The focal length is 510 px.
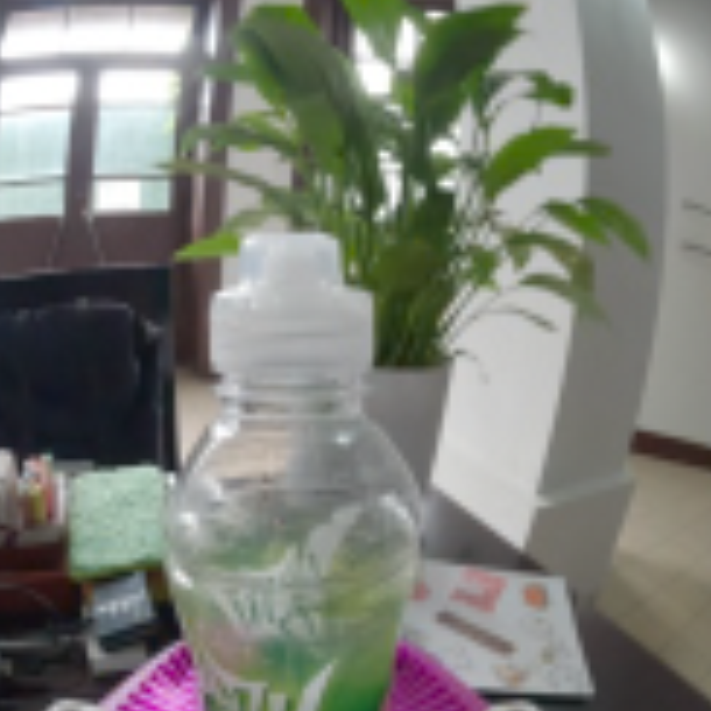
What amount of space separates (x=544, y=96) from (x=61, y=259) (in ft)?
11.340

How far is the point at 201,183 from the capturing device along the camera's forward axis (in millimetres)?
3099

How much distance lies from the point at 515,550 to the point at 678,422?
111.52 inches

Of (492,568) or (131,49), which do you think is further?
(131,49)

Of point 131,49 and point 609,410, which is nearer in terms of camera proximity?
point 609,410

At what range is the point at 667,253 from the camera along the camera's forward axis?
2512 mm

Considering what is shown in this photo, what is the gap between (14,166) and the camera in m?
2.803

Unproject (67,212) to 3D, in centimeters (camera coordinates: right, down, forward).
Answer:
(-194.8, -106.9, 304.4)

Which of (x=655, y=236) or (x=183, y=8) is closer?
(x=655, y=236)

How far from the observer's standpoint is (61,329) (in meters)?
0.716

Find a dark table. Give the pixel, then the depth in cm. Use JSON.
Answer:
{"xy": [655, 678], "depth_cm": 27.1}

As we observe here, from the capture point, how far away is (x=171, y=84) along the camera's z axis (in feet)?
10.308

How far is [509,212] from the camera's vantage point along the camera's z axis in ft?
3.829

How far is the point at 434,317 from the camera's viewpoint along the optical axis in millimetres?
478

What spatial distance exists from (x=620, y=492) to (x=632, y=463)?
5.104 feet

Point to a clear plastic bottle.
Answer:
(288, 597)

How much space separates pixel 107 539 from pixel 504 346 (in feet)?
3.480

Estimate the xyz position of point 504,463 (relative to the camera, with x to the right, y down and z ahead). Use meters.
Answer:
(0.375, 0.256, 1.211)

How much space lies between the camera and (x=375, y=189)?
444 mm
